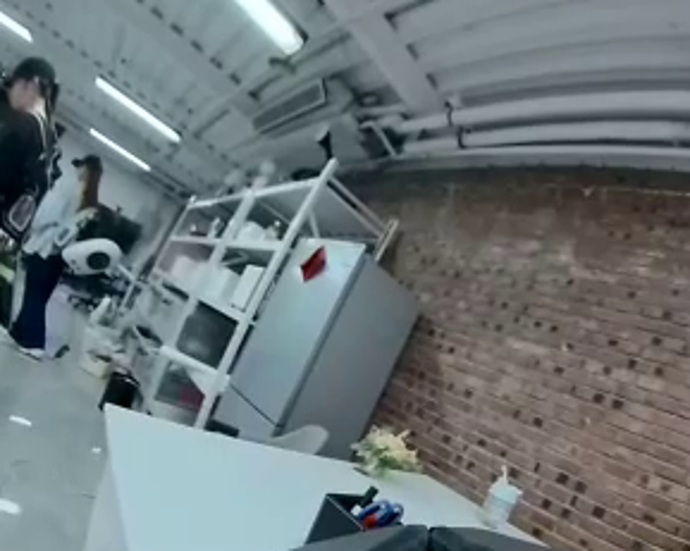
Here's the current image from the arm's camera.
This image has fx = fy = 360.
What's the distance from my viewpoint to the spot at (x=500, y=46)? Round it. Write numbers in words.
One hundred eighty-five centimetres.

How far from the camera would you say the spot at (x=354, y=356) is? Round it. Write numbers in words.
One hundred sixty-five centimetres.

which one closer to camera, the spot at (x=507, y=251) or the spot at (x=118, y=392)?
The spot at (x=507, y=251).

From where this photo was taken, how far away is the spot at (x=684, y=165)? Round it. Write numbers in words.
One hundred thirty-three centimetres.

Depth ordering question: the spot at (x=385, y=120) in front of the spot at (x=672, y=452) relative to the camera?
No.

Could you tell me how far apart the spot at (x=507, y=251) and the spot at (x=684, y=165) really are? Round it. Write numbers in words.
One hundred four centimetres.

